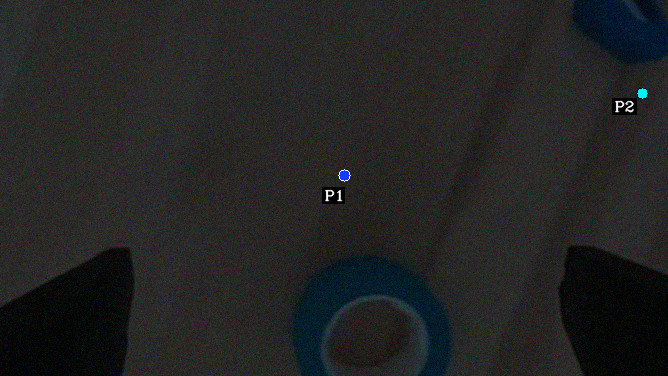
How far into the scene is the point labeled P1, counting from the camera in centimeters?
26.3
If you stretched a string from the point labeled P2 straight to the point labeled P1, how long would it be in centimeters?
13.4
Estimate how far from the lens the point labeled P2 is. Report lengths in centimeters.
27.6
